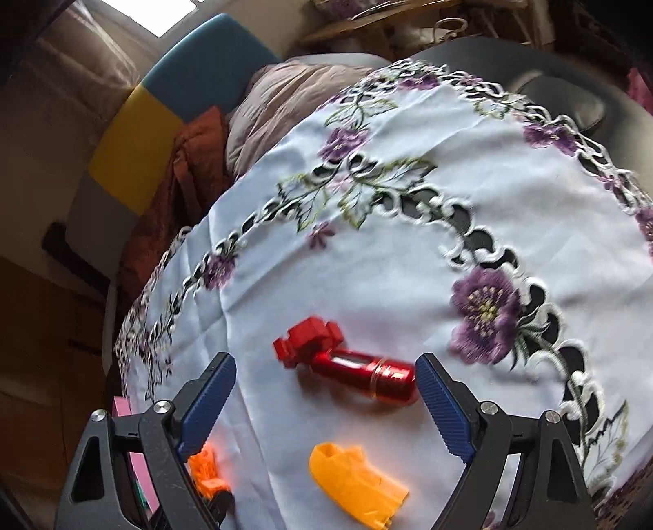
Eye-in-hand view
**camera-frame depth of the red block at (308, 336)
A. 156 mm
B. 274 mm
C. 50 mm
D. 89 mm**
A

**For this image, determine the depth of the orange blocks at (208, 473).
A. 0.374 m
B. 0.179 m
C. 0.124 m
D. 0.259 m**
B

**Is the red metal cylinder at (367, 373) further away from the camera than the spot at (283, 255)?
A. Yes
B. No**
B

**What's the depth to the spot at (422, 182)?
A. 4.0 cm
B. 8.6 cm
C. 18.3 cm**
C

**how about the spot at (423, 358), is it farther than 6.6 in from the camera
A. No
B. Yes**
A

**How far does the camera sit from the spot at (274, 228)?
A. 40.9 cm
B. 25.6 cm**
B

